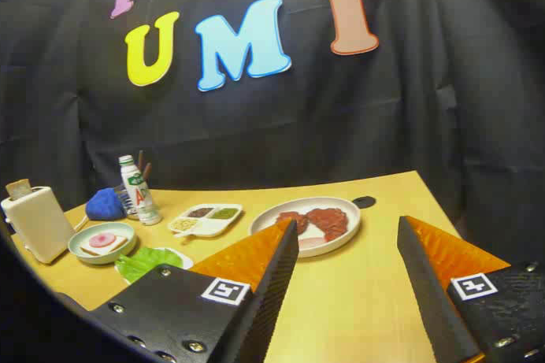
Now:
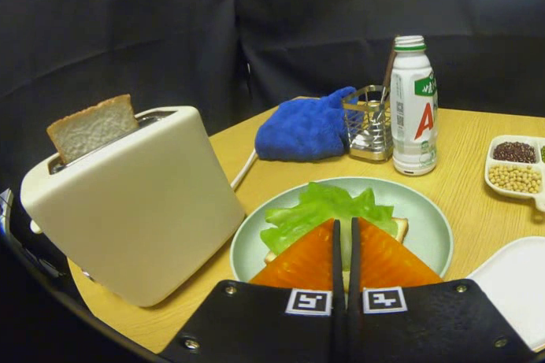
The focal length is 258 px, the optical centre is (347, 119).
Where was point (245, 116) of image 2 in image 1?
hidden
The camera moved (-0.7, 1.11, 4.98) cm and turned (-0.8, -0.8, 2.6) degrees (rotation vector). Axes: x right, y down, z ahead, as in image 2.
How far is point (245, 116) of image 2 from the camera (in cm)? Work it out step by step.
In image 1: hidden, so can't triangulate
Depth by eye ≈ 110.5 cm
